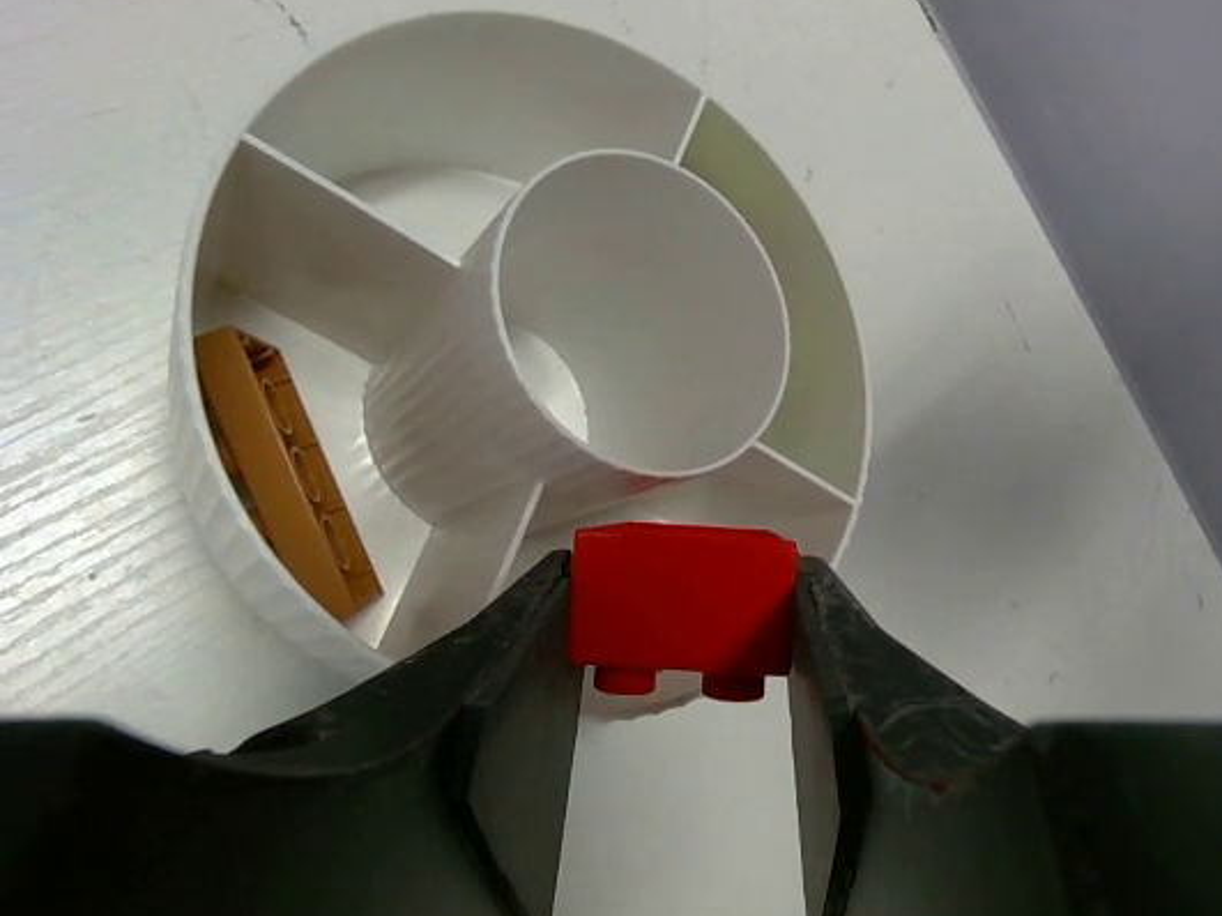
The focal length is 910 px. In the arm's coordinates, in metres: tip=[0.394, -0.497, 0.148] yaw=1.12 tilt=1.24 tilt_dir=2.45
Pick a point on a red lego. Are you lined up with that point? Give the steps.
Red lego: pixel (684, 599)
Going straight down, the gripper lands at: (686, 575)
Offset right in the picture ≈ -0.010 m
Offset up in the picture ≈ -0.007 m
Picture right, in the arm's axes = (cos(yaw), sin(yaw)) = (cos(1.12), sin(1.12)) = (0.436, 0.900)
Picture up, in the arm's axes = (-sin(yaw), cos(yaw)) = (-0.900, 0.436)
Move = offset right * picture right + offset up * picture up = -0.010 * (0.436, 0.900) + (-0.007) * (-0.900, 0.436) = (0.002, -0.012) m
Goal = tip + move = (0.394, -0.497) + (0.002, -0.012) = (0.396, -0.509) m
Distance to move = sqrt(0.002^2 + (-0.012)^2) = 0.012 m
Lined up (within 0.02 m)? 0.012 < 0.02, so yes
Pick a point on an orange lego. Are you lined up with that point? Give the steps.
Orange lego: pixel (288, 466)
Going straight down, the gripper lands at: (686, 575)
Offset right in the picture ≈ -0.053 m
Offset up in the picture ≈ 0.024 m
Picture right, in the arm's axes = (cos(yaw), sin(yaw)) = (cos(1.12), sin(1.12)) = (0.436, 0.900)
Picture up, in the arm's axes = (-sin(yaw), cos(yaw)) = (-0.900, 0.436)
Move = offset right * picture right + offset up * picture up = -0.053 * (0.436, 0.900) + 0.024 * (-0.900, 0.436) = (-0.045, -0.037) m
Goal = tip + move = (0.394, -0.497) + (-0.045, -0.037) = (0.349, -0.534) m
Distance to move = sqrt((-0.045)^2 + (-0.037)^2) = 0.058 m
Lined up (within 0.02 m)? 0.058 >= 0.02, so no
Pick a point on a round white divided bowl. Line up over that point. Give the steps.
Round white divided bowl: pixel (415, 40)
Going straight down, the gripper lands at: (686, 575)
Offset right in the picture ≈ -0.046 m
Offset up in the picture ≈ 0.109 m
Picture right, in the arm's axes = (cos(yaw), sin(yaw)) = (cos(1.12), sin(1.12)) = (0.436, 0.900)
Picture up, in the arm's axes = (-sin(yaw), cos(yaw)) = (-0.900, 0.436)
Move = offset right * picture right + offset up * picture up = -0.046 * (0.436, 0.900) + 0.109 * (-0.900, 0.436) = (-0.118, 0.006) m
Goal = tip + move = (0.394, -0.497) + (-0.118, 0.006) = (0.276, -0.491) m
Distance to move = sqrt((-0.118)^2 + 0.006^2) = 0.118 m
Already lined up (within 0.02 m)? 0.118 >= 0.02, so no
